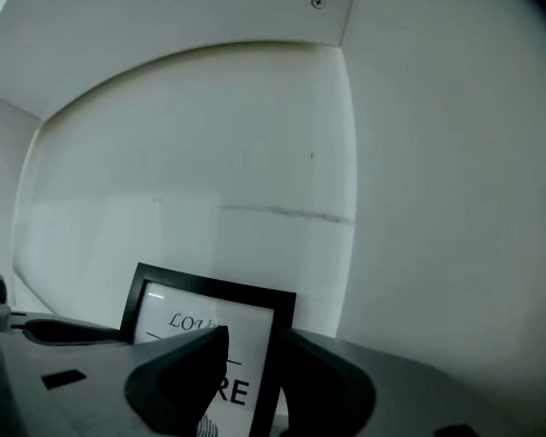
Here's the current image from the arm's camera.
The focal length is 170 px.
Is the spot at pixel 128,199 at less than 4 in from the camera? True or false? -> false
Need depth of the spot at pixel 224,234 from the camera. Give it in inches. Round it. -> Roughly 5 in.
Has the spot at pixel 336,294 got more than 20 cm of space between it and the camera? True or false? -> false
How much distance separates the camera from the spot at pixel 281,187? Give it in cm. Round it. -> The depth is 15 cm.
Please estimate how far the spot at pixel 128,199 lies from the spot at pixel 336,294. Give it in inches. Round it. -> roughly 9 in
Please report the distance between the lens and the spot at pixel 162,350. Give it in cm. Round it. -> That's 5 cm.
